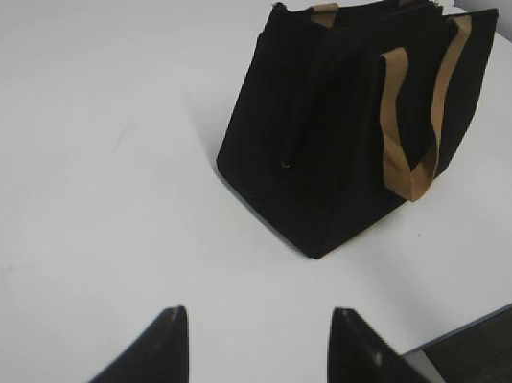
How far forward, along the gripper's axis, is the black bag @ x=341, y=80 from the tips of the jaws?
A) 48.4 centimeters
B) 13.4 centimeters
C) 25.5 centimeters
C) 25.5 centimeters
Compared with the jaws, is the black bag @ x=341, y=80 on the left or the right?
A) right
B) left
A) right
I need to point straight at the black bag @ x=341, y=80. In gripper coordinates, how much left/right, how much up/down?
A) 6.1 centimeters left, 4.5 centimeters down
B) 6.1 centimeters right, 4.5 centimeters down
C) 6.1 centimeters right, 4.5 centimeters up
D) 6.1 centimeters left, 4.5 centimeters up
C) 6.1 centimeters right, 4.5 centimeters up
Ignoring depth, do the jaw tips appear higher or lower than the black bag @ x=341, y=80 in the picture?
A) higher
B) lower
B) lower
